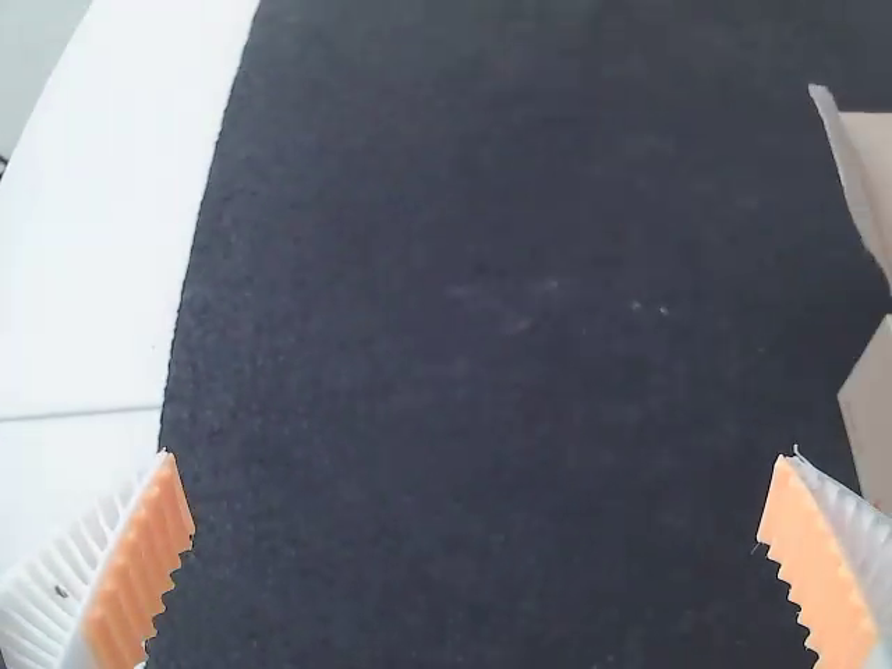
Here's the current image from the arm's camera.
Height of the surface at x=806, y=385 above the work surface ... 0 mm.
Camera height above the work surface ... 384 mm.
